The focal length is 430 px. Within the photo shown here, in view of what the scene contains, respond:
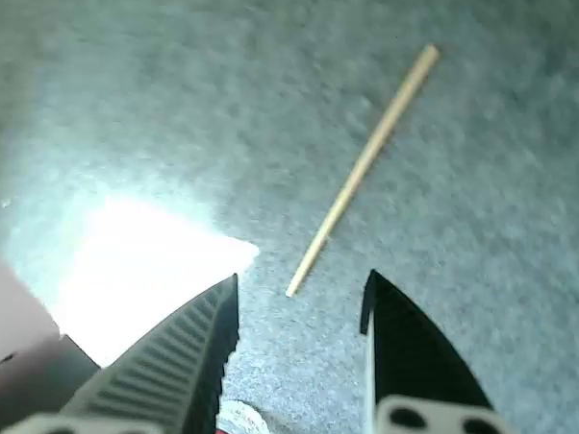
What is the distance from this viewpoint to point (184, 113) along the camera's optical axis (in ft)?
1.330

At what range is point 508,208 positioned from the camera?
0.944ft

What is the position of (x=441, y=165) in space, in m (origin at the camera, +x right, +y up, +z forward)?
(0.105, 0.035, 0.300)

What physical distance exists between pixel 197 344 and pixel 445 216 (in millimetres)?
249

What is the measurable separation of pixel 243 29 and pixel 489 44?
0.607 feet

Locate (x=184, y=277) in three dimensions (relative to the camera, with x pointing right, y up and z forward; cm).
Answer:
(-11.1, -6.4, 45.6)

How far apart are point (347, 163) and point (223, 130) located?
0.120 m

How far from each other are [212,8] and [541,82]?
258mm

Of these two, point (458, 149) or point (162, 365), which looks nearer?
point (162, 365)

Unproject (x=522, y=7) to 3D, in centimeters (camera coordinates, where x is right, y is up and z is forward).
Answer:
(14.0, 12.6, 26.3)

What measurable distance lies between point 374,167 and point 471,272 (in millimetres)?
102

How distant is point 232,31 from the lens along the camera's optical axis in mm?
359

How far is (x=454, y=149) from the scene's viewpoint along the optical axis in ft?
0.966

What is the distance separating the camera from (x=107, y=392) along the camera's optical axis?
84 millimetres

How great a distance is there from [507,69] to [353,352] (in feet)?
0.801

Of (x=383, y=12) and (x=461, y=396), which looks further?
(x=383, y=12)

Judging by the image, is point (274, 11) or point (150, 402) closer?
point (150, 402)

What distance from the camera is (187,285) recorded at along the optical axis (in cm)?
45.8

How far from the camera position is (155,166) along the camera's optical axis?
17.43 inches

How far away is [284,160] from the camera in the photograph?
355mm

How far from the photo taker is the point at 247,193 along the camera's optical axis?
1.258 feet
